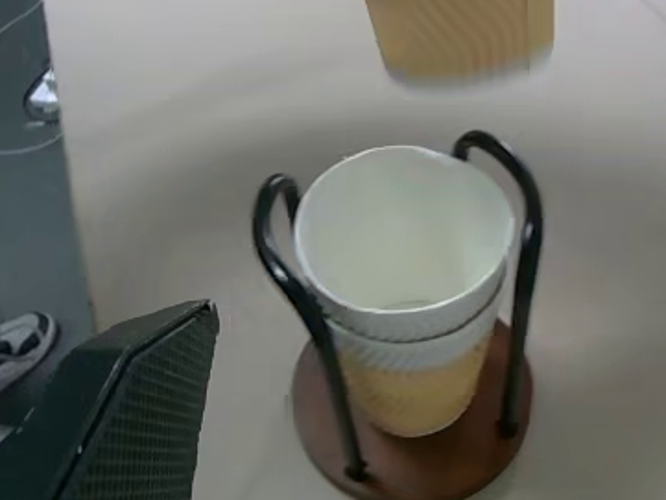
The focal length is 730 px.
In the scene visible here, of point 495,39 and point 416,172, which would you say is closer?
point 495,39

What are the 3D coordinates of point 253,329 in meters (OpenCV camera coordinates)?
(-0.037, 0.038, 0.351)

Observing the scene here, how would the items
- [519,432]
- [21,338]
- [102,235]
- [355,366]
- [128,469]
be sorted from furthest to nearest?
[21,338]
[102,235]
[519,432]
[355,366]
[128,469]

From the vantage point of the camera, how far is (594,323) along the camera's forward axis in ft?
1.08

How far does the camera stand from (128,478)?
7.4 centimetres

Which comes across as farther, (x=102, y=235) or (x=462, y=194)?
(x=102, y=235)

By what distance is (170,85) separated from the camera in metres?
0.48

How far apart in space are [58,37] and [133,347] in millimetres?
514

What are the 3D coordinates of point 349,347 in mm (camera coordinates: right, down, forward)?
(6, 32, 239)

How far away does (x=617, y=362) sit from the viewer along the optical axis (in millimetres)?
316

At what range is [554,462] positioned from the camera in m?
0.29

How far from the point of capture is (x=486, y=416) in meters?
0.30

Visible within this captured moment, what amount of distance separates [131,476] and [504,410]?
0.23 m

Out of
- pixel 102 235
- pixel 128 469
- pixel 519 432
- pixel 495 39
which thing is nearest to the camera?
pixel 128 469

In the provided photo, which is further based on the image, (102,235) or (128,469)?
(102,235)

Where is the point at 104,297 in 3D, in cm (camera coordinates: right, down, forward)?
(-11.4, 2.4, 37.6)

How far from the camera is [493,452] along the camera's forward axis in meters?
0.29

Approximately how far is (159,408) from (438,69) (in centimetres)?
14.9

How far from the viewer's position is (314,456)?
299 mm

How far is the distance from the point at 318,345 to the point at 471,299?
4.8 centimetres

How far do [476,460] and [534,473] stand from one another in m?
0.03

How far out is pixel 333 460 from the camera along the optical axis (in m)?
0.30

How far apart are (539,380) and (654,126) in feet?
0.62
